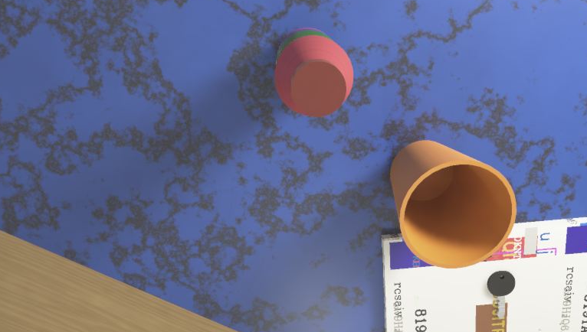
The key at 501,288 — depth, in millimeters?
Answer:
~483 mm
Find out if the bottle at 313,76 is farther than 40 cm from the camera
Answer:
nope
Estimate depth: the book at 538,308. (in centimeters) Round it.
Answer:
~49 cm
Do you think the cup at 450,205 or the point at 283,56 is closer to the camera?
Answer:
the point at 283,56
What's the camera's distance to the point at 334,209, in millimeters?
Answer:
~471 mm
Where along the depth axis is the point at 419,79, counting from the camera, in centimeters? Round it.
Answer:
~44 cm
